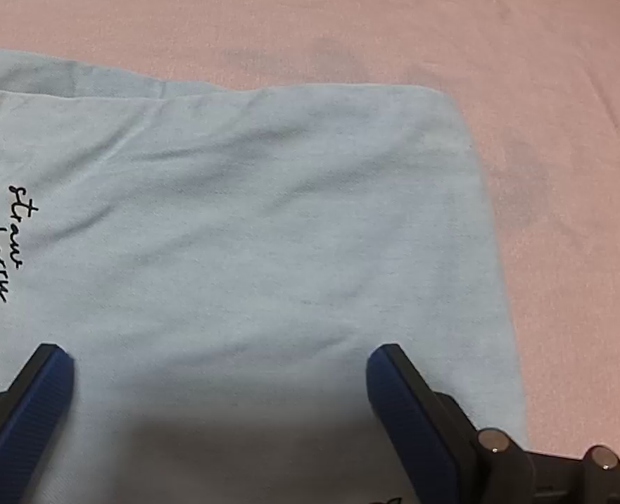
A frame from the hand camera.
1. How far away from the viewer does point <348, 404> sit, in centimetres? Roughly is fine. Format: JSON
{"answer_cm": 11}
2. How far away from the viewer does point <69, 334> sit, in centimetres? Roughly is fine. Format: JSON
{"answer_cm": 10}
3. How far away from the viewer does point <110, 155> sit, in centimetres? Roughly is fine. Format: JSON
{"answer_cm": 12}
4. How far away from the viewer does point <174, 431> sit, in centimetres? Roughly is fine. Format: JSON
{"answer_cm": 10}
